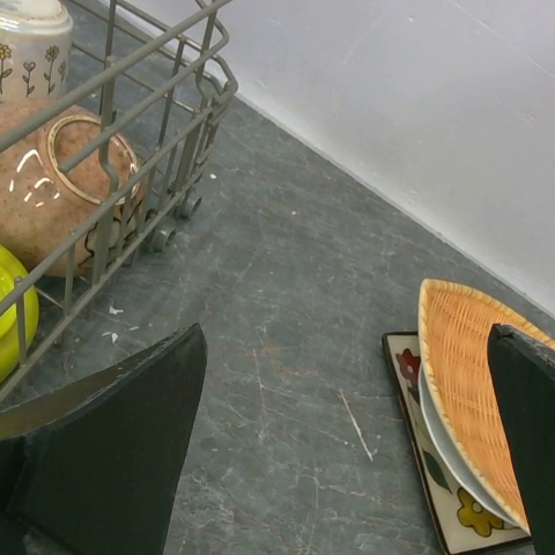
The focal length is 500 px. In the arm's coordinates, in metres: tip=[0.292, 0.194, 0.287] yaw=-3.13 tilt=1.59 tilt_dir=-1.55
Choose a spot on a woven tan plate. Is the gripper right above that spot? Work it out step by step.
Woven tan plate: at (465, 370)
Spot straight below the gripper: (177, 542)
Offset right in the image ~ 0.232 m
Offset up in the image ~ 0.164 m
Image right, in the arm's axes = (cos(yaw), sin(yaw)) = (cos(-3.13), sin(-3.13)) = (-1.000, -0.012)
Image up, in the arm's axes = (-sin(yaw), cos(yaw)) = (0.012, -1.000)
Move = offset right * image right + offset up * image up = 0.232 * (-1.000, -0.012) + 0.164 * (0.012, -1.000) = (-0.230, -0.167) m
Target = tip + move = (0.292, 0.194) + (-0.230, -0.167) = (0.062, 0.027) m
Distance to move = sqrt((-0.230)**2 + (-0.167)**2) = 0.284 m
Lined up (within 0.02 m)? 0.284 >= 0.02, so no
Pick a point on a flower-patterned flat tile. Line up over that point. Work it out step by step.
Flower-patterned flat tile: at (430, 486)
Spot straight below the gripper: (177, 542)
Offset right in the image ~ 0.199 m
Offset up in the image ~ 0.059 m
Image right, in the arm's axes = (cos(yaw), sin(yaw)) = (cos(-3.13), sin(-3.13)) = (-1.000, -0.012)
Image up, in the arm's axes = (-sin(yaw), cos(yaw)) = (0.012, -1.000)
Move = offset right * image right + offset up * image up = 0.199 * (-1.000, -0.012) + 0.059 * (0.012, -1.000) = (-0.198, -0.061) m
Target = tip + move = (0.292, 0.194) + (-0.198, -0.061) = (0.094, 0.133) m
Distance to move = sqrt((-0.198)**2 + (-0.061)**2) = 0.207 m
Lined up to begin with (within 0.02 m)? 0.207 >= 0.02, so no
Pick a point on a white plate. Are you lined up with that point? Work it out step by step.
White plate: at (448, 445)
Spot straight below the gripper: (177, 542)
Offset right in the image ~ 0.193 m
Offset up in the image ~ 0.080 m
Image right, in the arm's axes = (cos(yaw), sin(yaw)) = (cos(-3.13), sin(-3.13)) = (-1.000, -0.012)
Image up, in the arm's axes = (-sin(yaw), cos(yaw)) = (0.012, -1.000)
Move = offset right * image right + offset up * image up = 0.193 * (-1.000, -0.012) + 0.080 * (0.012, -1.000) = (-0.192, -0.082) m
Target = tip + move = (0.292, 0.194) + (-0.192, -0.082) = (0.100, 0.112) m
Distance to move = sqrt((-0.192)**2 + (-0.082)**2) = 0.209 m
Lined up (within 0.02 m)? 0.209 >= 0.02, so no
